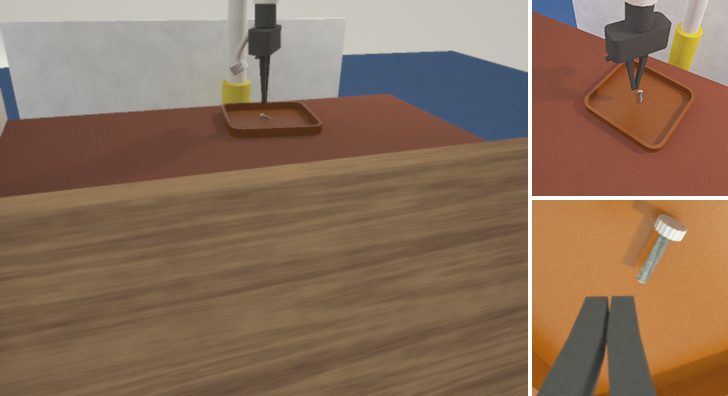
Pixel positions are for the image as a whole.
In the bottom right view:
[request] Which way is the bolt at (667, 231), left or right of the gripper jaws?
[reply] right
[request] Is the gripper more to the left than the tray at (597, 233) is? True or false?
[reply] False
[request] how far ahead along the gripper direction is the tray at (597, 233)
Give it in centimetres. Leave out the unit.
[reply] 4.9
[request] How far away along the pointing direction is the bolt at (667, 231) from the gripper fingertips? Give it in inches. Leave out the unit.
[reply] 1.4
